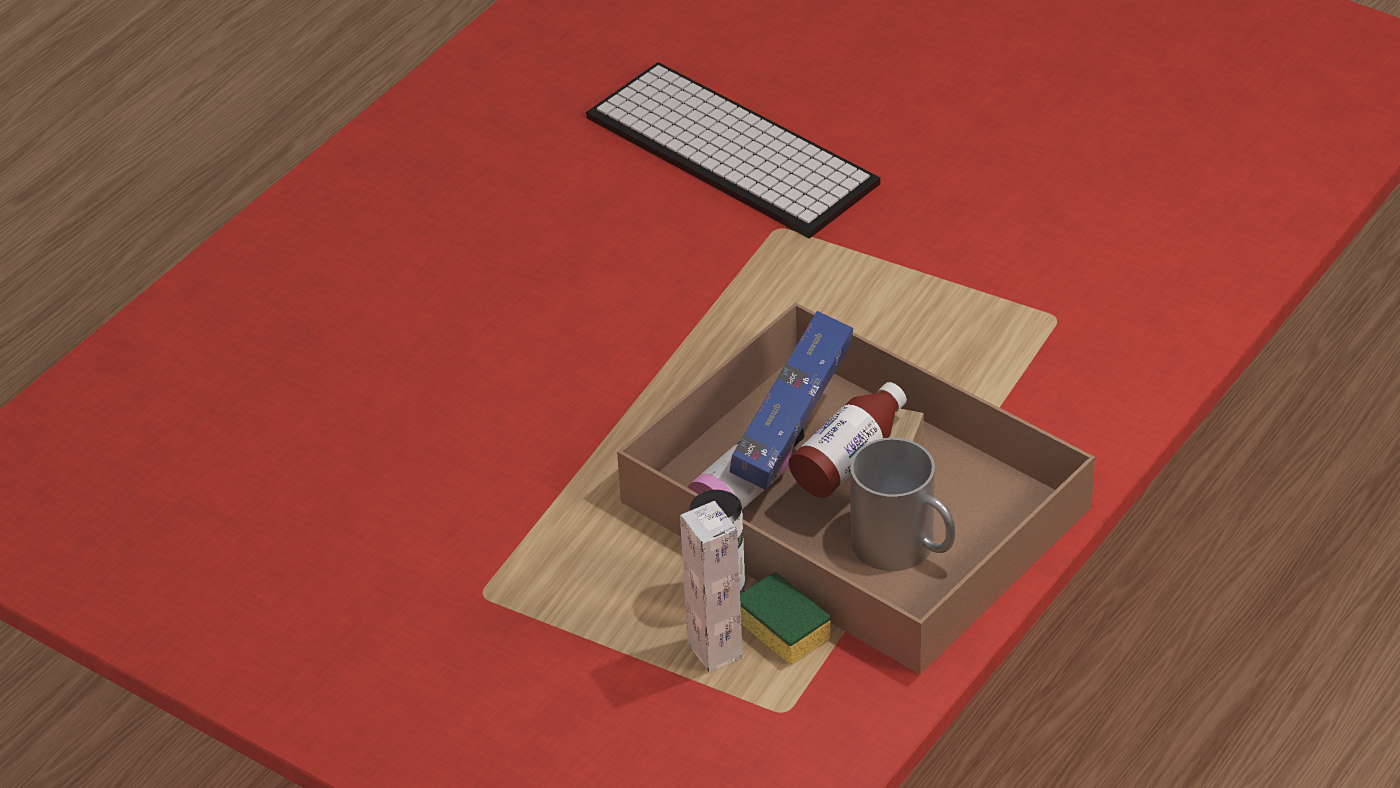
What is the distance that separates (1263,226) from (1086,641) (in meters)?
0.742

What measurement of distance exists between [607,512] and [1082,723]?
3.179 feet

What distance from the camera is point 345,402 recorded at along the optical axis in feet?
11.528

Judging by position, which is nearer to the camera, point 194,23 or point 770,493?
point 770,493

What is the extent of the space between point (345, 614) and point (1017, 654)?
3.919 ft

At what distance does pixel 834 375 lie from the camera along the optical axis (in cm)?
351.2

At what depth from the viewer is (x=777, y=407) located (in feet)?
10.894

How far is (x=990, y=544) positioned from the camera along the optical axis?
3.312 meters

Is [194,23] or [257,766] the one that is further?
[194,23]

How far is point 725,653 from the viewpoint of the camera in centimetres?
319.3

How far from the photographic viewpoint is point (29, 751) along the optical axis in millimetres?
4111

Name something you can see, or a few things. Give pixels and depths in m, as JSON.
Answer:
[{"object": "bottle", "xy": [844, 440], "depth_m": 3.289}, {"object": "box", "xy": [711, 586], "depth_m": 3.118}]

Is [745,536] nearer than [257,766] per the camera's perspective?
Yes

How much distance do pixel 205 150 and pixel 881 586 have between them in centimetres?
208.0

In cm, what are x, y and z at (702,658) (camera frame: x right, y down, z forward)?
(0.3, 26.8, 320.2)

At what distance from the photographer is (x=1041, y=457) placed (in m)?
3.352

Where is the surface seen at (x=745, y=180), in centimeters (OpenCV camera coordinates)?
(5.4, -25.3, 374.5)

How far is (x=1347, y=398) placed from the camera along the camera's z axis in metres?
4.504
